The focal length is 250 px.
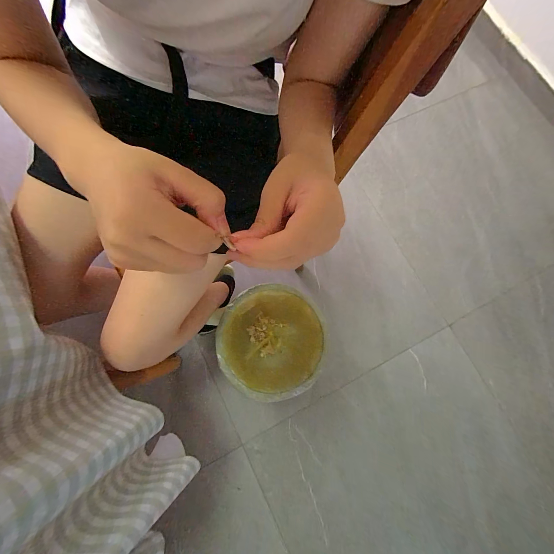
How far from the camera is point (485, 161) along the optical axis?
1180 mm

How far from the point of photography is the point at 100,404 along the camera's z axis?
1.189 ft

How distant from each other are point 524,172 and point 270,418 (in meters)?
1.538

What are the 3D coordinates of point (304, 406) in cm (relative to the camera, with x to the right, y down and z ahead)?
(9.1, 43.1, 84.0)

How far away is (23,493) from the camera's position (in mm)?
205

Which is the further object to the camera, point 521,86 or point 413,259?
point 521,86

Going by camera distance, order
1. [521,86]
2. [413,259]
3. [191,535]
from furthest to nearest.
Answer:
[521,86] → [413,259] → [191,535]

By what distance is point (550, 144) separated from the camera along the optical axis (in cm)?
113.5

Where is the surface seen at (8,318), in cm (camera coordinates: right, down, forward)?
(-26.6, 4.1, 25.0)

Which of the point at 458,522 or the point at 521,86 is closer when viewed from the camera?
the point at 458,522

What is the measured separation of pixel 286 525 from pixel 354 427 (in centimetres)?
34.7

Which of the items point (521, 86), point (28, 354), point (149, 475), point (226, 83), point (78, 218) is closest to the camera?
point (28, 354)

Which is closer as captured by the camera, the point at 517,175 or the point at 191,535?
the point at 191,535

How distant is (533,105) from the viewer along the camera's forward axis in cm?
114.2

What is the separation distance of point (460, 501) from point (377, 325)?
0.574 metres

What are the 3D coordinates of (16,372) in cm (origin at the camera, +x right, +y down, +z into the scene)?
(-25.0, 9.1, 24.2)

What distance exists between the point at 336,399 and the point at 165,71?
922 millimetres

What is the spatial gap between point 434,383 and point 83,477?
100.1 cm

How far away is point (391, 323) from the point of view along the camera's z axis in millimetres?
958

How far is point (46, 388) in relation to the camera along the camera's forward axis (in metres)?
0.280

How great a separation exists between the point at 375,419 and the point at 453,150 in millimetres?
1194

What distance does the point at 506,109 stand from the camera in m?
1.166

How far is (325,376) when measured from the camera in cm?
87.6
